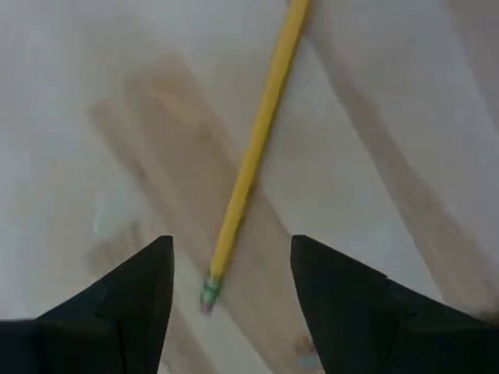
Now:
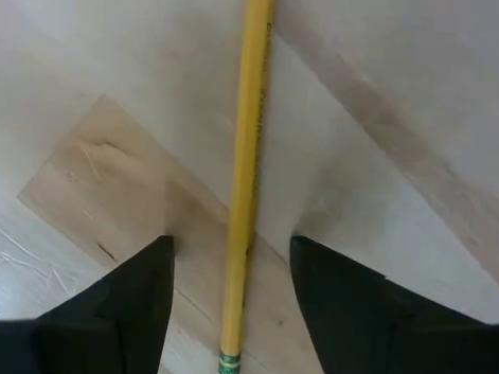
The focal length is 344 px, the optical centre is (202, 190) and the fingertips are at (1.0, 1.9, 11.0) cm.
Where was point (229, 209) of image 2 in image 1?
[241, 157]
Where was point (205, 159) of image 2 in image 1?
[233, 116]
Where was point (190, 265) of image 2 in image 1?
[200, 194]
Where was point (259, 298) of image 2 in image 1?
[248, 237]
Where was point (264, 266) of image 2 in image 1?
[259, 211]
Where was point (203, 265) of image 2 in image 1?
[210, 194]
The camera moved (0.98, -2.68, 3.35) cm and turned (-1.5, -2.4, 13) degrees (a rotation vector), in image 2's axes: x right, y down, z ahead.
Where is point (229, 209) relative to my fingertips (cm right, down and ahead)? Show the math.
Same point in image 1: (241, 157)
Lens distortion: small
Corrected for the turn = (241, 157) rotated by (1.5, 2.4, -13) degrees = (246, 138)
Disparity in y = 138 − 209 = -71 px
Pixels from centre = 138 − 190 = -52 px
Depth = (focal length × move down − pixels from centre × move ahead) / disparity = (344 × (-2.68) − (-52) × 3.35) / (-71) = (-921.92 − (-174.2)) / (-71) = -747.72 / (-71) = 10.5 cm
Right of the camera = (x − centre x) × depth / focal length = (229 − 202) × 10.5 / 344 = 0.8 cm
Down from the camera = (y − centre y) × depth / focal length = (209 − 190) × 10.5 / 344 = 0.6 cm
From the fingertips = (right, down, depth) − fingertips = (0.8, 0.6, 10.5) − (1.0, 1.9, 11.0) = (-0.2, -1.3, -0.5) cm
Would closing now pinch that exact spot? maybe
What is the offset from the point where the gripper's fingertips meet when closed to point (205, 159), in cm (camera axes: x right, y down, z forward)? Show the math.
Same point in image 1: (233, 116)
Lens distortion: small
Corrected for the turn = (233, 116) rotated by (1.5, 2.4, -13) degrees = (229, 100)
Disparity in y = 100 − 159 = -59 px
Pixels from centre = 100 − 190 = -90 px
Depth = (focal length × move down − pixels from centre × move ahead) / disparity = (344 × (-2.68) − (-90) × 3.35) / (-59) = (-921.92 − (-301.5)) / (-59) = -620.42 / (-59) = 10.5 cm
Right of the camera = (x − centre x) × depth / focal length = (205 − 202) × 10.5 / 344 = 0.1 cm
Down from the camera = (y − centre y) × depth / focal length = (159 − 190) × 10.5 / 344 = -0.9 cm
From the fingertips = (right, down, depth) − fingertips = (0.1, -0.9, 10.5) − (1.0, 1.9, 11.0) = (-0.9, -2.8, -0.5) cm
Would closing now pinch that exact spot? no
